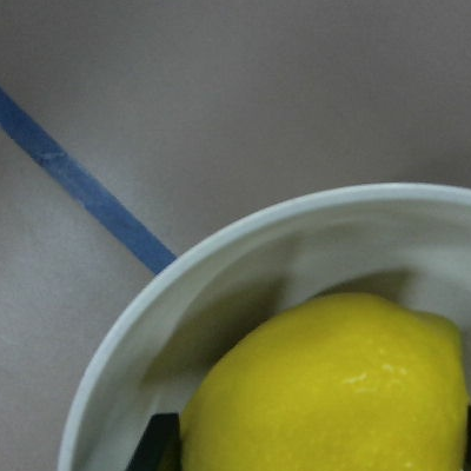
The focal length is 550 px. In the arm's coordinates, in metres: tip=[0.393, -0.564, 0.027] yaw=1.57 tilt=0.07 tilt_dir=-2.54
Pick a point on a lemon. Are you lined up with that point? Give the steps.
Lemon: at (332, 415)
Going straight down, the gripper lands at: (319, 430)
Offset right in the image: about 0.002 m
Offset up in the image: about 0.015 m
Image right, in the arm's axes = (cos(yaw), sin(yaw)) = (cos(1.57), sin(1.57)) = (0.001, 1.000)
Image up, in the arm's axes = (-sin(yaw), cos(yaw)) = (-1.000, 0.001)
Move = offset right * image right + offset up * image up = 0.002 * (0.001, 1.000) + 0.015 * (-1.000, 0.001) = (-0.015, 0.002) m
Target = tip + move = (0.393, -0.564) + (-0.015, 0.002) = (0.378, -0.562) m
Length of the move = sqrt((-0.015)^2 + 0.002^2) = 0.015 m
Lined up (within 0.02 m)? 0.015 < 0.02, so yes
